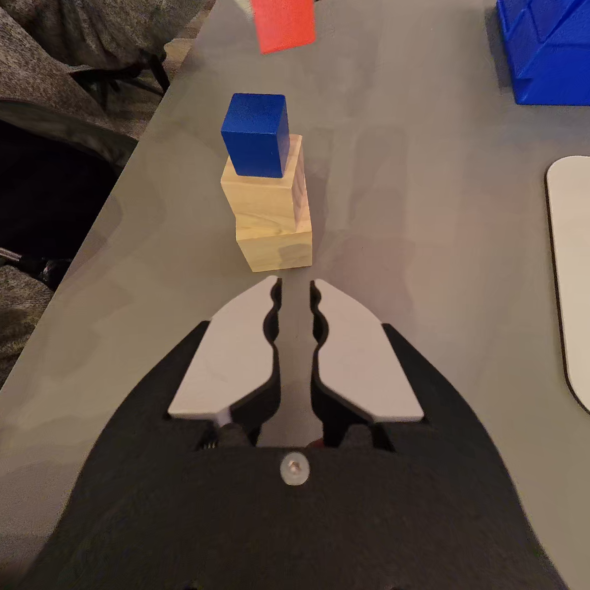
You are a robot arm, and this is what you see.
Is the red cube at column 284, row 22 in excess of 5 cm from the lens? Answer yes or no.
Yes.
Is the blue cube at column 255, row 135 in excess of 20 cm from the lens? Answer yes or no.
No.
Is the mid-size pale wooden cube at column 260, row 201 in excess of 7 cm from the lens? Answer yes or no.
Yes.
Is the surface at column 385, row 359 in excess of 3 cm from the lens? Answer yes or no.
Yes.
Is the bigger wooden cube at column 276, row 250 in excess of 10 cm from the lens? Answer yes or no.
Yes.
